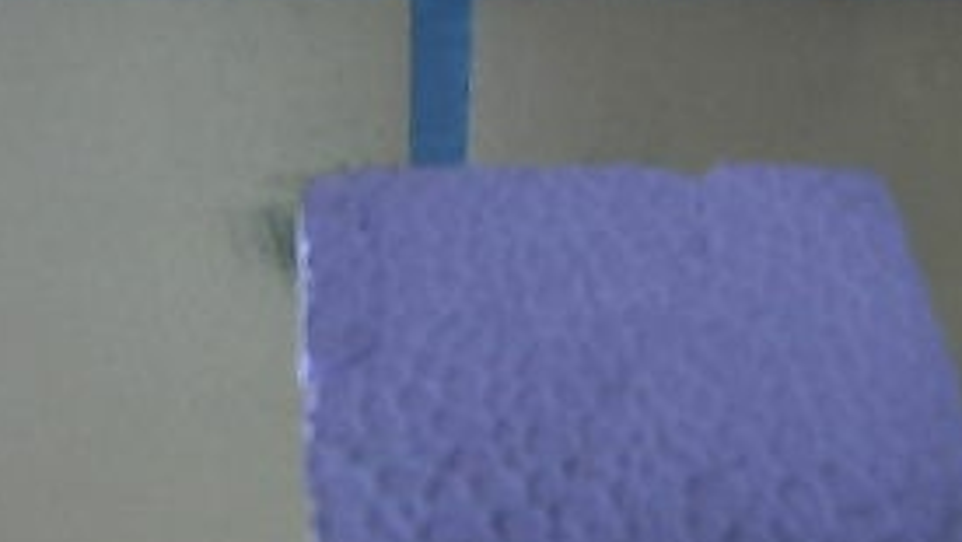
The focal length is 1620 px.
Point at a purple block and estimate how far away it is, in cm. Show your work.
Pixel: (596, 379)
Edges: (309, 397), (957, 390)
Size in the image = √((957 − 309)² + (397 − 390)²) = 648 px
Actual size ≈ 5.6 cm
Depth = focal length × actual size / size in the image = 1620 × 5.6 / 648 = 14.0 cm
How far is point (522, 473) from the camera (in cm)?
13.2
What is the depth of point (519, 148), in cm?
27.8
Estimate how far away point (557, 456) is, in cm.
13.3
